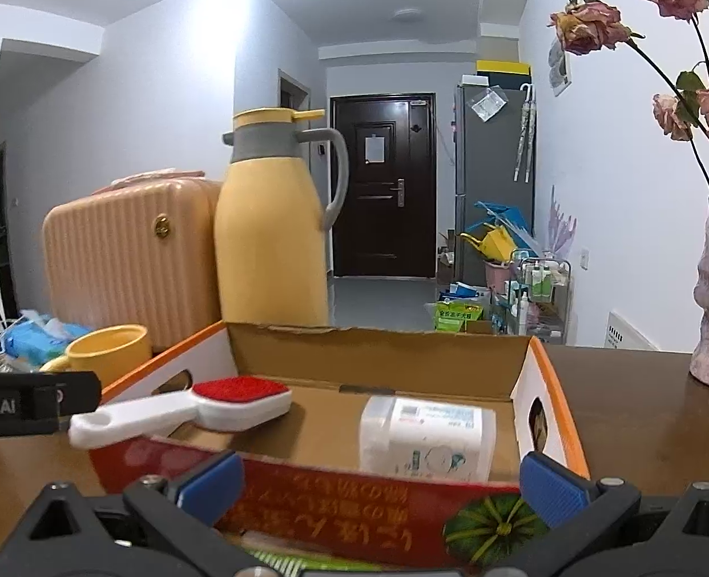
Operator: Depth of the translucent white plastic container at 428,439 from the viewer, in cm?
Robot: 23.4
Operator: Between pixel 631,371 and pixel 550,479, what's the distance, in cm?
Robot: 46.2
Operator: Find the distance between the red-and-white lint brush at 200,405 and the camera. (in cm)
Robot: 27.7
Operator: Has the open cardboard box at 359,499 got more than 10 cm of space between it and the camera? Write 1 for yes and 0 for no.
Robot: 1
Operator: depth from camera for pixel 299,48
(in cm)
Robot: 367.7
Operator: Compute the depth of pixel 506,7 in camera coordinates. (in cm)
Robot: 267.6
